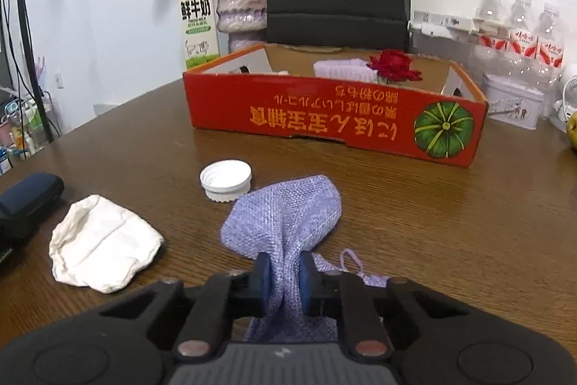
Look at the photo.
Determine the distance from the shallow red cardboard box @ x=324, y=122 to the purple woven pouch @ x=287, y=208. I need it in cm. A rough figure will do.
15
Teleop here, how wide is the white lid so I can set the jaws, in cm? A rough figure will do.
4
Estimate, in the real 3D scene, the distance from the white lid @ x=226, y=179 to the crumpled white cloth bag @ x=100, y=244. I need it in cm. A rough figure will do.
11
